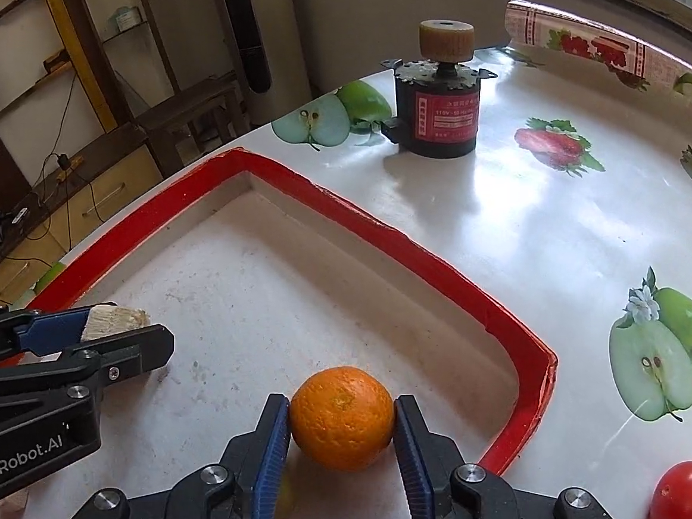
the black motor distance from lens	20 cm
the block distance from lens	14 cm
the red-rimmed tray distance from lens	15 cm
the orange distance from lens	11 cm
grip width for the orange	3 cm
